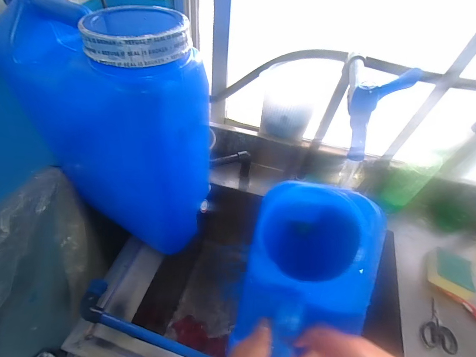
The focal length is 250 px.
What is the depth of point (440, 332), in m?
0.510
